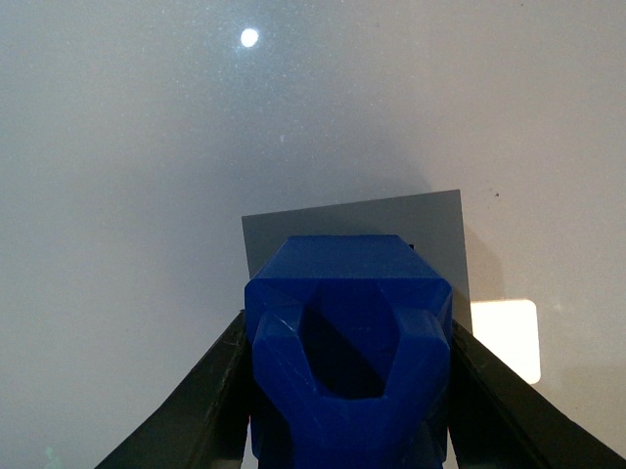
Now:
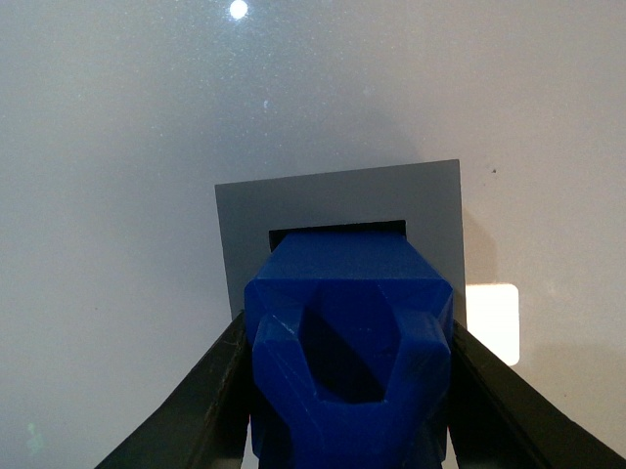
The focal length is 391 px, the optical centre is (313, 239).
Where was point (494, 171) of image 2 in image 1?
[497, 195]
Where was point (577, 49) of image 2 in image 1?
[572, 78]
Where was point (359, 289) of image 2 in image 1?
moved
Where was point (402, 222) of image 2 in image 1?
[414, 247]
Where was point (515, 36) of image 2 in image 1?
[513, 67]
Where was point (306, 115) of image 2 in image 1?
[318, 144]
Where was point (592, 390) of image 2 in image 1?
[601, 403]
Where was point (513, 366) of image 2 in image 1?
[523, 380]
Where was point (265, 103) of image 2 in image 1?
[279, 133]
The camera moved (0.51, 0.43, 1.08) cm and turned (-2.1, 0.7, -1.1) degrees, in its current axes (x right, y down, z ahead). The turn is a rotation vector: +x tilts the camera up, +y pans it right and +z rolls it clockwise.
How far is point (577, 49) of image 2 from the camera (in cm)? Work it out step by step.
Same point in image 1: (572, 78)
Lens distortion: small
Without the rotation = (572, 78) rotated by (2.1, -0.7, 1.1) degrees = (572, 67)
Parallax in y = 67 - 49 = 18 px
Pixels from centre = 67 - 239 = -172 px
Depth = (focal length × move down - pixels from centre × move ahead) / parallax = (391 × 0.43 - (-172) × 1.08) / 18 = (168.13 - (-185.76)) / 18 = 353.89 / 18 = 19.7 cm
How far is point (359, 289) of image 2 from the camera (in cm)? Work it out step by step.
Same point in image 1: it moved, so can't triangulate
Estimated depth ≈ 8.2 cm
